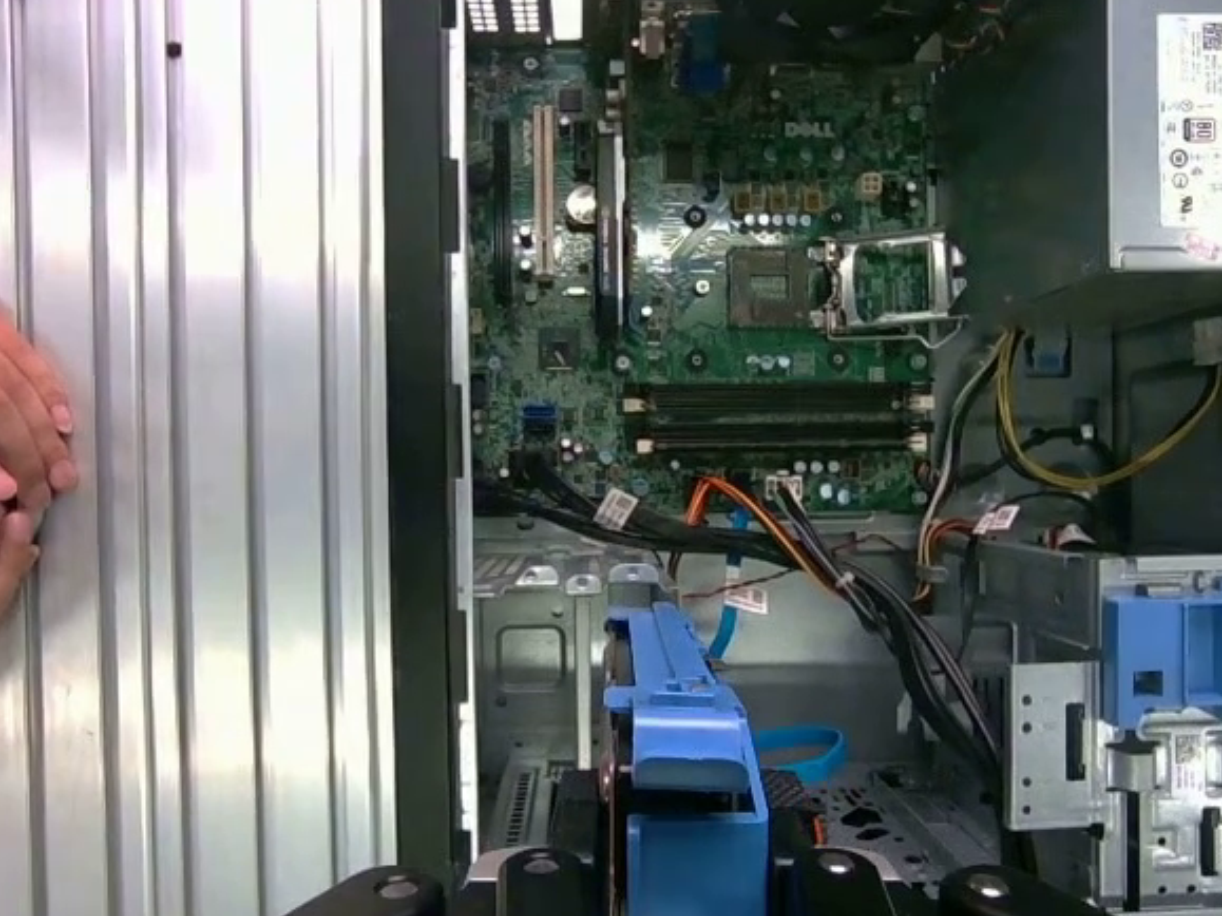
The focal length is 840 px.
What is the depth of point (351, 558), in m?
0.452
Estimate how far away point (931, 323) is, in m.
0.450
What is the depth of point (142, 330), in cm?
44.9
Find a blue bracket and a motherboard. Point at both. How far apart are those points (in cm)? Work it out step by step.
Blue bracket: pixel (697, 855), depth ~ 12.4 cm
Motherboard: pixel (748, 349), depth ~ 44.5 cm
Offset across the image ~ 14.0 cm
Depth offset = 44.5 - 12.4 = 32.1 cm
Straight-line distance = sqrt(offset across the image**2 + depth offset**2) = sqrt(14.0**2 + 32.1**2) = 35.0 cm
